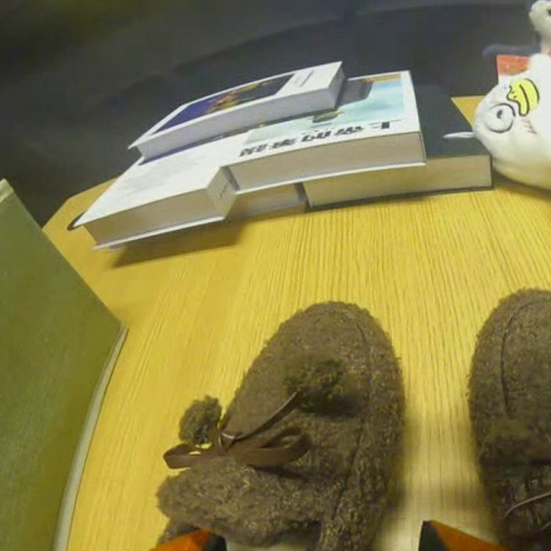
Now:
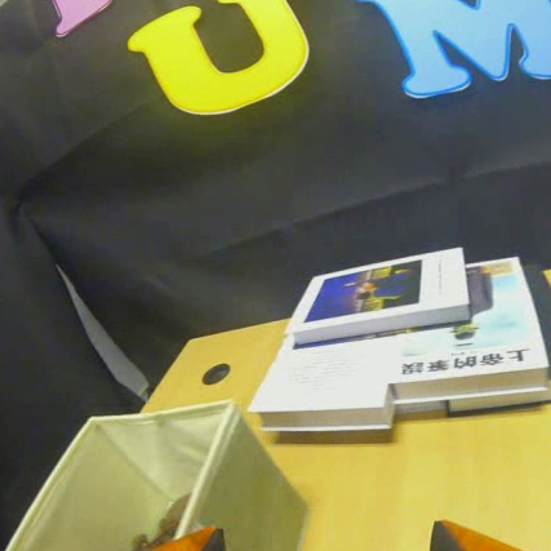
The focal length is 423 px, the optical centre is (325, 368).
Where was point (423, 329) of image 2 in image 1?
[279, 122]
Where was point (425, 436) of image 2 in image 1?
[274, 235]
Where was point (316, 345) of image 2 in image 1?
[163, 156]
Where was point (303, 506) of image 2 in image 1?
[117, 328]
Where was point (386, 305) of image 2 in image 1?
[240, 103]
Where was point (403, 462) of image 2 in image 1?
[242, 264]
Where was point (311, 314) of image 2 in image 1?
[163, 127]
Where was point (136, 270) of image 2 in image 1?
[17, 144]
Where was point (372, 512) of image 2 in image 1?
[196, 325]
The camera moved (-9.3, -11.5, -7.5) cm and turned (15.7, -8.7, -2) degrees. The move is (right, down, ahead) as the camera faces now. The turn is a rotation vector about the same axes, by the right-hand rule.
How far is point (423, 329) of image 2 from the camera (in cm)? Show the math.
Same point in image 1: (279, 122)
Lens distortion: too large to triangulate
Estimated depth ≈ 48.0 cm
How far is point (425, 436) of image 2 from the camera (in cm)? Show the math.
Same point in image 1: (274, 235)
Lens distortion: too large to triangulate
Estimated depth ≈ 43.6 cm
